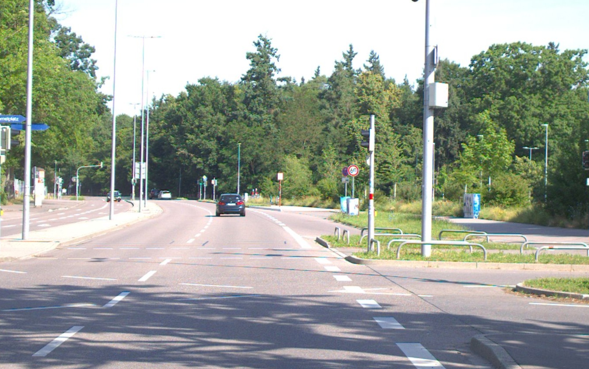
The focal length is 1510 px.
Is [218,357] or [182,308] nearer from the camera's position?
[218,357]

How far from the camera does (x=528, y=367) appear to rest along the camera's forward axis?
12.9 m

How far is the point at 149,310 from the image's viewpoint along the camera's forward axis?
19346 millimetres

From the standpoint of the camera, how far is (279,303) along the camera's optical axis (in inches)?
810

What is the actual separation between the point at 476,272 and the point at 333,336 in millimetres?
13972

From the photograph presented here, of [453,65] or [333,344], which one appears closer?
[333,344]

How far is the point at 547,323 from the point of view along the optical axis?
18224 millimetres

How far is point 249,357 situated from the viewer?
14.0 m

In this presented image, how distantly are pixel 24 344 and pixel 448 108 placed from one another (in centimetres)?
1934

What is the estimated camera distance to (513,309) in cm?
2028

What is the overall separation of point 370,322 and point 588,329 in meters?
2.56

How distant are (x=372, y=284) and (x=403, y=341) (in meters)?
9.39

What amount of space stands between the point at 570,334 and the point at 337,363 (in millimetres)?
4333

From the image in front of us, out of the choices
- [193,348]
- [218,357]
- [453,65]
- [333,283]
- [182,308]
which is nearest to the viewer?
[218,357]

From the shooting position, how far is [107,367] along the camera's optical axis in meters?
12.9

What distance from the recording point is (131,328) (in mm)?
16600

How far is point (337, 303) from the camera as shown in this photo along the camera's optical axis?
2053 centimetres

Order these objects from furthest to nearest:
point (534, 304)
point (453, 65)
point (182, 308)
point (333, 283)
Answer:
point (453, 65), point (333, 283), point (534, 304), point (182, 308)

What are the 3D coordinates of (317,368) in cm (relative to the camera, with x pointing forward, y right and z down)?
(1319, 20, 160)

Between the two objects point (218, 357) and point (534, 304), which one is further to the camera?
point (534, 304)

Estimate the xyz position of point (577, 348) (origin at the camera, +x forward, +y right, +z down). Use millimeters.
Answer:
(14262, 2677, 1534)

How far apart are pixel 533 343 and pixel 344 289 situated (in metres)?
9.01

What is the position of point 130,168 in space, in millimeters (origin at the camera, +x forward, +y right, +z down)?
(74548, -8127, -803)
